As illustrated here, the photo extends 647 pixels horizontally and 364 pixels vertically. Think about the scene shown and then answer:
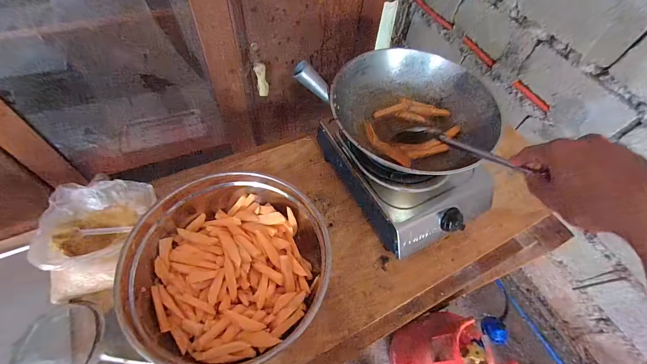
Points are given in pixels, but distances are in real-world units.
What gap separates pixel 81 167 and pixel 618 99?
1.699m

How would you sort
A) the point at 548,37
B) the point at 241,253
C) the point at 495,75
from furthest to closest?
the point at 495,75 → the point at 548,37 → the point at 241,253

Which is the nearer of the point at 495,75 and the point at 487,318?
the point at 487,318

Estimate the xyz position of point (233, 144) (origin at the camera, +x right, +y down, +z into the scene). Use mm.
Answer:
(-320, -132, 1052)

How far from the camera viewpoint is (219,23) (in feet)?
2.307

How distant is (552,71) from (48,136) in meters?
1.661

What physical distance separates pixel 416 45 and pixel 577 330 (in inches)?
66.78

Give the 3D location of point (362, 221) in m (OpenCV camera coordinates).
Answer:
(0.091, 0.091, 0.689)

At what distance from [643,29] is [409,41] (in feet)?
3.508

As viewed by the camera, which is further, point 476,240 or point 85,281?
point 476,240

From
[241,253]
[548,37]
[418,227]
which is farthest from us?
[548,37]

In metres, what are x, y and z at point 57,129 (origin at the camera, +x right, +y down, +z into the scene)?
(-0.711, -0.141, 0.793)

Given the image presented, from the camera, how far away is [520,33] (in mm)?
1199

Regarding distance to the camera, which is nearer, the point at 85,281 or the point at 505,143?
the point at 85,281

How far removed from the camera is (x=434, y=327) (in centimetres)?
107.3

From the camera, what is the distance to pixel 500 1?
1230 millimetres

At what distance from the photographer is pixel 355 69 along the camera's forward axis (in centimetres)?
68.5

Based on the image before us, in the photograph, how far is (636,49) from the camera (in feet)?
2.991

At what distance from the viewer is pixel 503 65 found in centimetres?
129.5

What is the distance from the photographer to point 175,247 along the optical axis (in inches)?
21.00

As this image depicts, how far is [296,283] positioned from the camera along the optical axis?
20.19 inches

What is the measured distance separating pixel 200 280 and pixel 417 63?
653 mm

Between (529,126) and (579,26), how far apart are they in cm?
39.2
